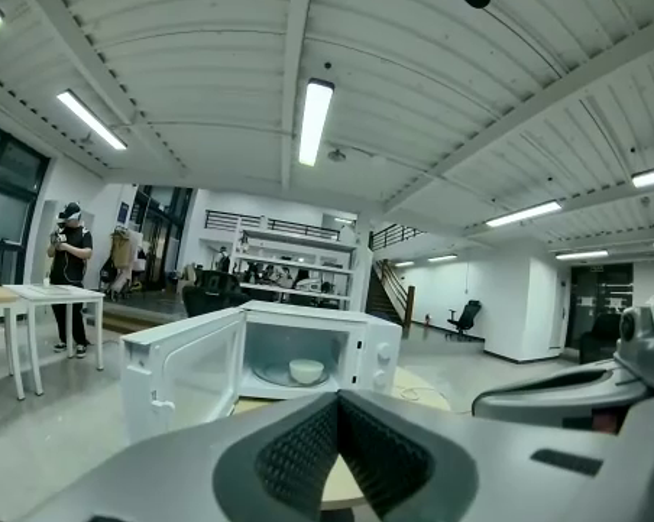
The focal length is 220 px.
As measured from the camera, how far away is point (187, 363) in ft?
0.86

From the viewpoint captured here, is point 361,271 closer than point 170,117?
No

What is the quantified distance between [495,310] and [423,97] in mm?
4683

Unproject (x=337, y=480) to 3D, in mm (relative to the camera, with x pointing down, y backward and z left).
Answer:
(373, -266, -15)

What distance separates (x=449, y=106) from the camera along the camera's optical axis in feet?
5.70

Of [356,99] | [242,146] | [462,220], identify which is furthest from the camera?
[462,220]

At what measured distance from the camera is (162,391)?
194mm

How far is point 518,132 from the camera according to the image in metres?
1.53

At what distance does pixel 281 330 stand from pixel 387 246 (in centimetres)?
498.1

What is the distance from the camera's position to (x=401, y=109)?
76.13 inches

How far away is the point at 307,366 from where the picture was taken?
0.60 meters

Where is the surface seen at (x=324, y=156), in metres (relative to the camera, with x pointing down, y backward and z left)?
(-1.467, -2.965, 0.037)

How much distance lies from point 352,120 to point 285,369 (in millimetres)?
2503

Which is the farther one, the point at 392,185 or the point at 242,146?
the point at 392,185

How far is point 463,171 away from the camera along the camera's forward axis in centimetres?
264.7

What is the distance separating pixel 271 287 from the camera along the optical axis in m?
3.38

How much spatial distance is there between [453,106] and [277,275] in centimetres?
345.0

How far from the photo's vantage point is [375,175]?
3273 millimetres

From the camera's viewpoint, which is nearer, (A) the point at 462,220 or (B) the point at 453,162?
(B) the point at 453,162

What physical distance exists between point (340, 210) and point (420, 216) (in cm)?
167.8

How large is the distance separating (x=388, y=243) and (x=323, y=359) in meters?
5.00

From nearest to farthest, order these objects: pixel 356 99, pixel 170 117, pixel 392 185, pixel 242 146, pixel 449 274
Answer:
pixel 356 99
pixel 170 117
pixel 242 146
pixel 392 185
pixel 449 274

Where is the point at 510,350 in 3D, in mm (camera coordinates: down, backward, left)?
(1865, -3626, -3977)
